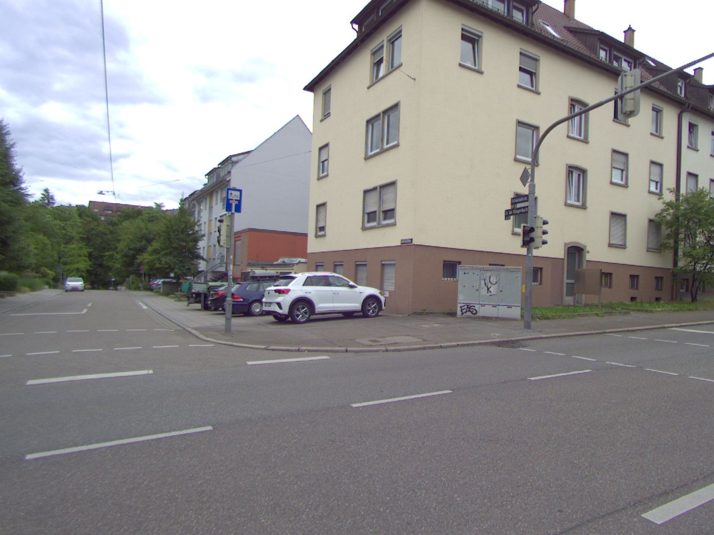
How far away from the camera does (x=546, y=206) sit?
1917cm

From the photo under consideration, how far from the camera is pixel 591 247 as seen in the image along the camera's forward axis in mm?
20641

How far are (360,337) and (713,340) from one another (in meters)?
8.49

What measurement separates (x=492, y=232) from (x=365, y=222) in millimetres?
5172

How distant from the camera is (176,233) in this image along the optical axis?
44286 mm

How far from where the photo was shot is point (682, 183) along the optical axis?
24.5 metres

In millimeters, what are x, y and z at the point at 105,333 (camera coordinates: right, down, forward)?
(-6214, 1583, 11544)

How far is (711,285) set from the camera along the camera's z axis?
87.0ft

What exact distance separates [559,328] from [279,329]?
758 centimetres

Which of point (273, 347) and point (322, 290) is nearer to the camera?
point (273, 347)

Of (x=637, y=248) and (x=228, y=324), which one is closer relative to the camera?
(x=228, y=324)

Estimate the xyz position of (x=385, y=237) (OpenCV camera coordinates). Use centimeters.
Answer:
(109, -112, 1728)

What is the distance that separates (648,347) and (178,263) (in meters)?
41.4

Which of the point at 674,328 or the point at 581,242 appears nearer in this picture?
the point at 674,328

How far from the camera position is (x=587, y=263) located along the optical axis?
67.4 ft

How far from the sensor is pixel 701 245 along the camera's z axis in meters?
21.3

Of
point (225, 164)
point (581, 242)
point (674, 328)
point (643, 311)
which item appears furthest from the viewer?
point (225, 164)

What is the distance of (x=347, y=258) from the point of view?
2008 centimetres

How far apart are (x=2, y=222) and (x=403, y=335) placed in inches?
865

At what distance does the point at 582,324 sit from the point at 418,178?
23.2 feet

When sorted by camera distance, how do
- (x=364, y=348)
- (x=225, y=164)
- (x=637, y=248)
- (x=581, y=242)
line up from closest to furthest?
(x=364, y=348) < (x=581, y=242) < (x=637, y=248) < (x=225, y=164)

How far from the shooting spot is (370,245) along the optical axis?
18291 mm

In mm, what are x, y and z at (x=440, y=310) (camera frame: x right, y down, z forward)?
(2873, 1413, 15462)
